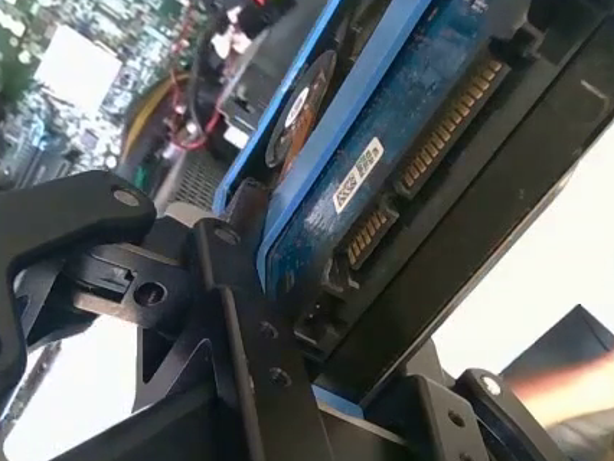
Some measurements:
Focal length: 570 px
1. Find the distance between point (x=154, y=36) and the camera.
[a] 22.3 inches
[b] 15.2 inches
b
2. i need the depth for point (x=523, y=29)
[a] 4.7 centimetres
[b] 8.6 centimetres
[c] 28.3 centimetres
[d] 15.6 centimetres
b
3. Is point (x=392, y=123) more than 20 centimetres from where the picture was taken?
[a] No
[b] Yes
a
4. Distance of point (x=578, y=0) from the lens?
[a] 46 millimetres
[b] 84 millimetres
b
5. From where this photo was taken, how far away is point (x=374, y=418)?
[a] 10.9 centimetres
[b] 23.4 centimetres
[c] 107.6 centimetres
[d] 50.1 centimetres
a
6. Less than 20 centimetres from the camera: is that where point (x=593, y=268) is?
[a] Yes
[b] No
b
